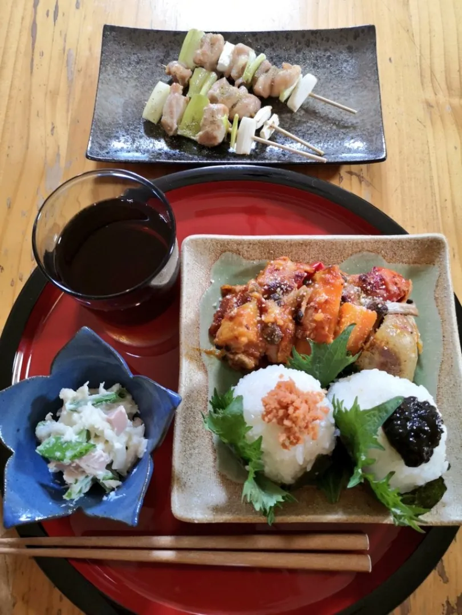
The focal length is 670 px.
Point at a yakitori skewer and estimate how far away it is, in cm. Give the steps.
Location: (213, 120)
Edge pixels: (148, 101), (325, 159)
Size in the image = √((325 − 148)² + (159 − 101)²) = 186 px
Physical size ≈ 14.8 cm
Depth = focal length × physical size / size in the image = 670 × 14.8 / 186 = 53.3 cm
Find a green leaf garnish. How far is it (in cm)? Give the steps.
Location: (359, 448)
Edge pixels: (334, 398), (417, 531)
Size in the image = √((417 − 334)² + (531 − 398)²) = 157 px
Physical size ≈ 8.5 cm
Depth = focal length × physical size / size in the image = 670 × 8.5 / 157 = 36.3 cm
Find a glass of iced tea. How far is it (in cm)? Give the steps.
Location: (109, 244)
Edge pixels: (65, 183), (159, 312)
Size in the image = √((159 − 65)² + (312 − 183)²) = 160 px
Physical size ≈ 9.7 cm
Depth = focal length × physical size / size in the image = 670 × 9.7 / 160 = 40.6 cm
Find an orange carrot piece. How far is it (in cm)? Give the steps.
Location: (323, 306)
Edge pixels: (316, 343), (332, 265)
Size in the image = √((332 − 316)² + (343 − 265)²) = 80 px
Physical size ≈ 4.8 cm
Depth = focal length × physical size / size in the image = 670 × 4.8 / 80 = 40.2 cm
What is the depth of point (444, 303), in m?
0.43
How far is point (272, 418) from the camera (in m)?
0.37
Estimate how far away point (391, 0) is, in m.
0.58
